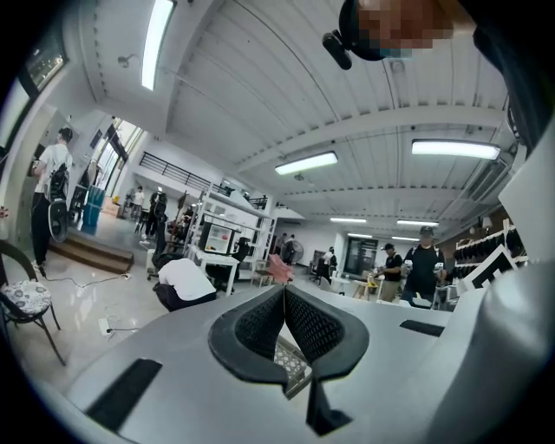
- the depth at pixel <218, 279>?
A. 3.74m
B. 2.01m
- B
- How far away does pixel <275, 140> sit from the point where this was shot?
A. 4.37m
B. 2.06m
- B
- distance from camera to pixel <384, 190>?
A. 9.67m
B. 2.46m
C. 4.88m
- B
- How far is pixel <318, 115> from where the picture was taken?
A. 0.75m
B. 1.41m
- B
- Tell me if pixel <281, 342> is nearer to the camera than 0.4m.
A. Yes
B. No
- B
